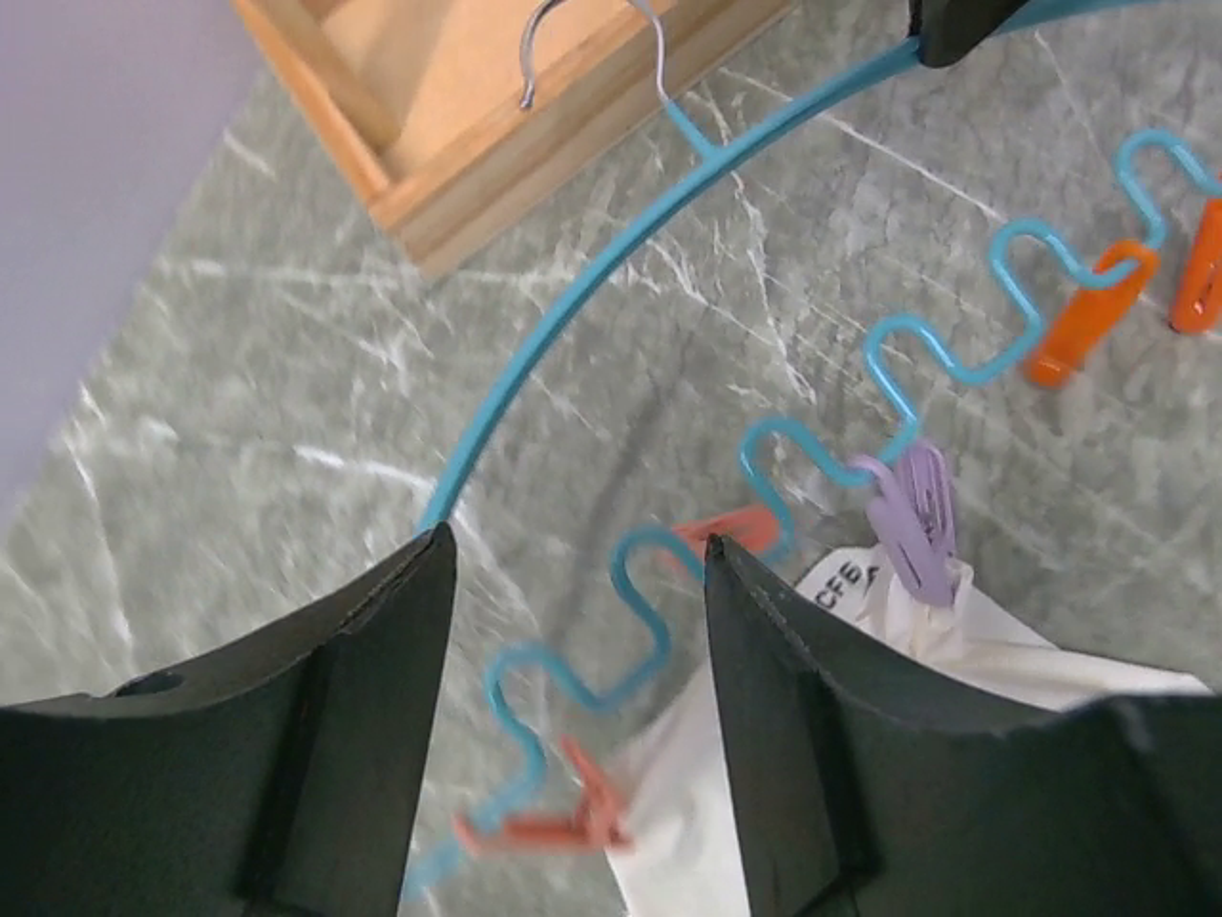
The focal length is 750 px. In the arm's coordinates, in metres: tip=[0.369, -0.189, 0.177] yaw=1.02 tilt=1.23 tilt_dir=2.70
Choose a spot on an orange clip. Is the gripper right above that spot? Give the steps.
Orange clip: pixel (1093, 314)
Where the gripper would land: (717, 638)
Offset right in the picture ~ 0.139 m
Offset up in the picture ~ 0.101 m
Picture right, in the arm's axes = (cos(yaw), sin(yaw)) = (cos(1.02), sin(1.02)) = (0.523, 0.852)
Picture up, in the arm's axes = (-sin(yaw), cos(yaw)) = (-0.852, 0.523)
Move = offset right * picture right + offset up * picture up = 0.139 * (0.523, 0.852) + 0.101 * (-0.852, 0.523) = (-0.013, 0.171) m
Target = tip + move = (0.369, -0.189) + (-0.013, 0.171) = (0.356, -0.018) m
Distance to move = sqrt((-0.013)**2 + 0.171**2) = 0.171 m
Lined up (within 0.02 m)? 0.171 >= 0.02, so no
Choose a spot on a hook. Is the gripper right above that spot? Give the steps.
Hook: pixel (524, 52)
Where the gripper would land: (717, 638)
Offset right in the picture ~ -0.092 m
Offset up in the picture ~ 0.310 m
Picture right, in the arm's axes = (cos(yaw), sin(yaw)) = (cos(1.02), sin(1.02)) = (0.523, 0.852)
Picture up, in the arm's axes = (-sin(yaw), cos(yaw)) = (-0.852, 0.523)
Move = offset right * picture right + offset up * picture up = -0.092 * (0.523, 0.852) + 0.310 * (-0.852, 0.523) = (-0.312, 0.084) m
Target = tip + move = (0.369, -0.189) + (-0.312, 0.084) = (0.057, -0.105) m
Distance to move = sqrt((-0.312)**2 + 0.084**2) = 0.323 m
Lined up (within 0.02 m)? 0.323 >= 0.02, so no
